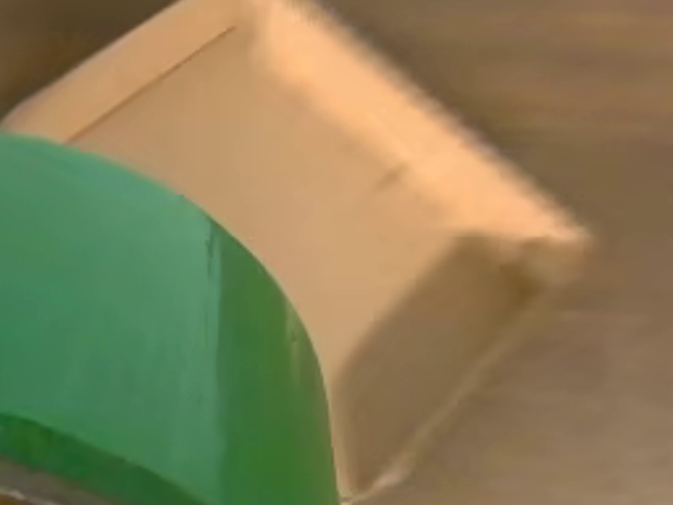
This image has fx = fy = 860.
From where this photo was taken, how far away is the surface at column 400, row 348? Reply in plain English.
=> Seen from the camera, the surface at column 400, row 348 lies at a depth of 0.428 meters.
Compute the depth of the surface at column 579, row 174 in camera coordinates. Reply in plain English.
=> The surface at column 579, row 174 has a depth from the camera of 0.434 meters.
Let me know the depth of the surface at column 390, row 51. Reply in plain English.
=> The distance between the camera and the surface at column 390, row 51 comes out to 0.458 meters.
What's the depth of the surface at column 400, row 109 in this frame? Reply in plain English.
=> Judging by eye, the surface at column 400, row 109 is 0.426 meters from the camera.
How far is the surface at column 390, row 51 located from the surface at column 456, row 453? Reply in plain English.
=> The distance of the surface at column 390, row 51 from the surface at column 456, row 453 is about 0.212 meters.
How far back from the lens is the surface at column 148, row 111? Reply in plain English.
=> The distance from the camera to the surface at column 148, row 111 is 0.462 meters.
i need the depth for the surface at column 456, row 453
Reply in plain English.
=> Along the camera's viewing axis, the surface at column 456, row 453 is 0.417 meters out.
Range to the surface at column 174, row 88? Reply in plain English.
=> The camera is separated from the surface at column 174, row 88 by 0.465 meters.
